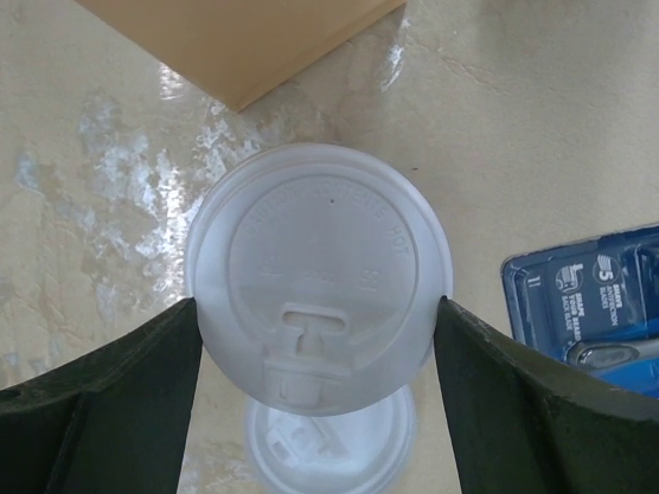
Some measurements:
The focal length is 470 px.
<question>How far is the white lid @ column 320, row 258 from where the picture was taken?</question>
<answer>14.2 cm</answer>
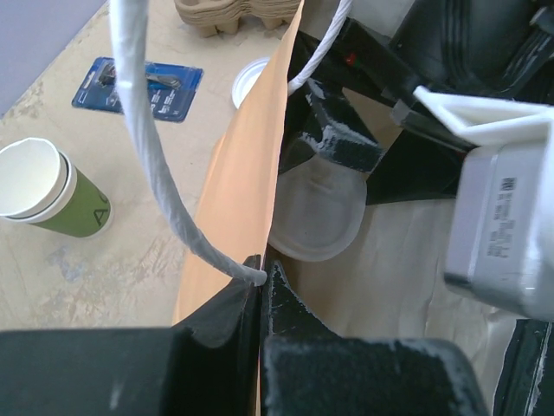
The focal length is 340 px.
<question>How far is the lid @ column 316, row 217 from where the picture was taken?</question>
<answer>23.4 cm</answer>
